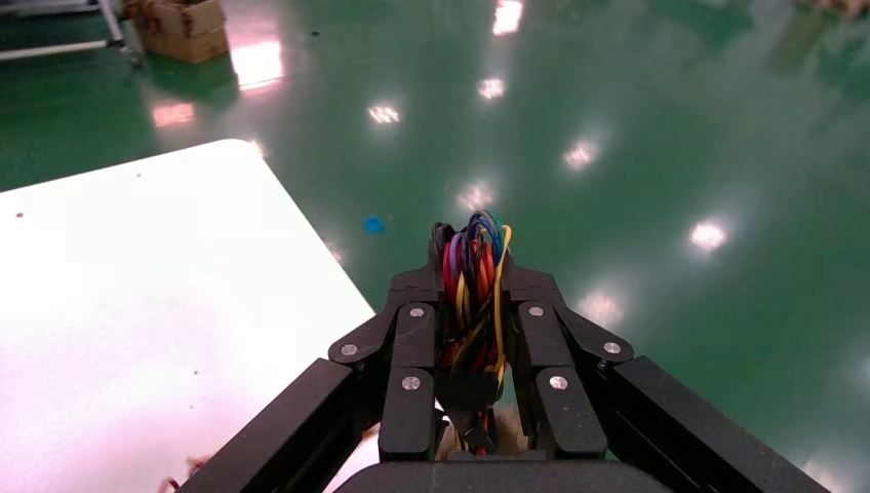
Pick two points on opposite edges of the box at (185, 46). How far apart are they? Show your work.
Physical size ≈ 40.6 cm
Endpoints: (145, 47), (228, 45)
Size in the image = sqrt((228 - 145)^2 + (47 - 45)^2) = 83 px
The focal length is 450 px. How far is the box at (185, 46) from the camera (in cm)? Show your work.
Depth = focal length * physical size / size in the image = 450 * 40.6 / 83 = 220.1 cm
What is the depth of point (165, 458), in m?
0.454
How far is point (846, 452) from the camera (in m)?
1.218
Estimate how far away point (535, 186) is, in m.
1.886
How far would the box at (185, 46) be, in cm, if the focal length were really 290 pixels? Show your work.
Depth = focal length * physical size / size in the image = 290 * 40.6 / 83 = 141.9 cm
